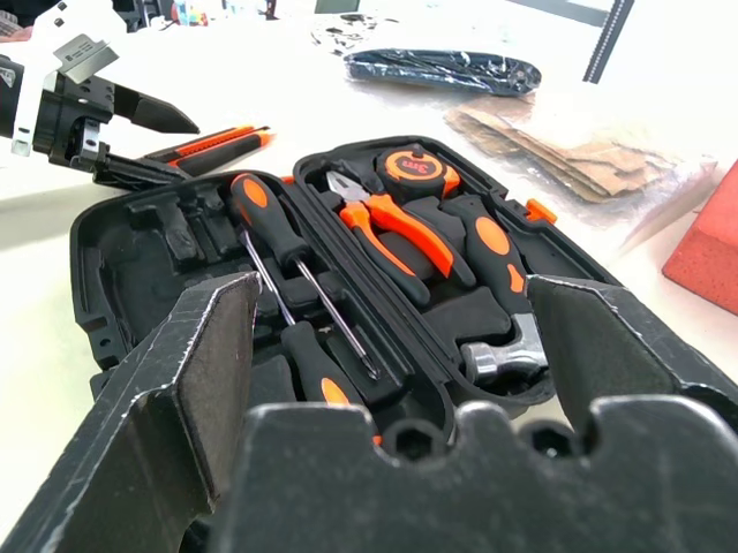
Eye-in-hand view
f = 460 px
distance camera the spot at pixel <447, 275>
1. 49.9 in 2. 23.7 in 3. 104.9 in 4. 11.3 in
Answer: 4
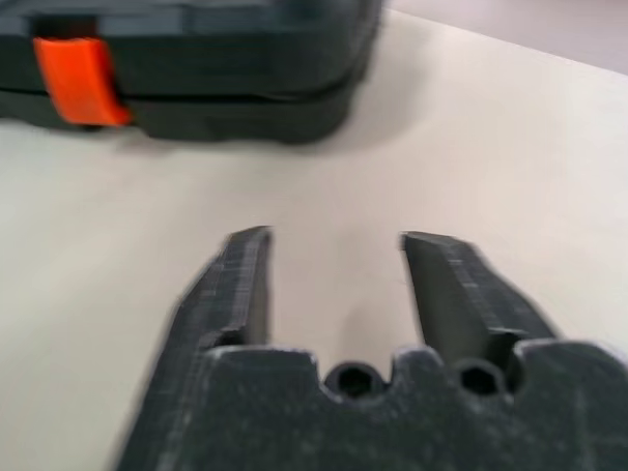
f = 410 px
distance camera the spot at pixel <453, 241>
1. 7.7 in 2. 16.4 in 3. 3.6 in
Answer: 3
